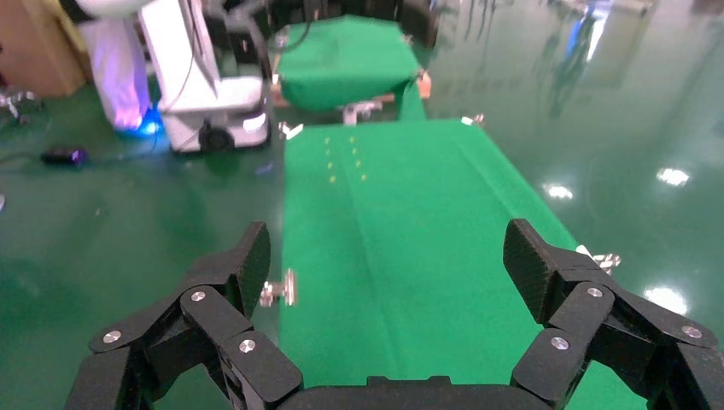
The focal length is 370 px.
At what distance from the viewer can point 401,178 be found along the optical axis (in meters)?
0.927

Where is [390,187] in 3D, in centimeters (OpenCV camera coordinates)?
(6.3, -5.2, 90.1)

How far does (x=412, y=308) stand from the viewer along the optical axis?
638mm

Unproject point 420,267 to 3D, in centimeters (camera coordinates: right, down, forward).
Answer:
(10.6, 11.1, 70.7)

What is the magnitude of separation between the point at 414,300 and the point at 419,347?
89 millimetres

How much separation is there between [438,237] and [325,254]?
0.232 m

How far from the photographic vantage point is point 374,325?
61.4 centimetres

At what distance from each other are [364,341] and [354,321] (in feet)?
0.129

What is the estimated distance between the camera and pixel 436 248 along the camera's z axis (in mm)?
745

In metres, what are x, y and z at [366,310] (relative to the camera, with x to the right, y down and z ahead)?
(0.004, 0.173, 0.635)

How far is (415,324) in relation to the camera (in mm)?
615

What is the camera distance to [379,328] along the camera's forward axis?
24.02 inches

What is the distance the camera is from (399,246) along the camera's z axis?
750mm

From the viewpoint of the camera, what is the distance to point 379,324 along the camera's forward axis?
24.24 inches

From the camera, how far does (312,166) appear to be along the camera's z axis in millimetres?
981

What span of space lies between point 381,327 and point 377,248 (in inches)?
7.12
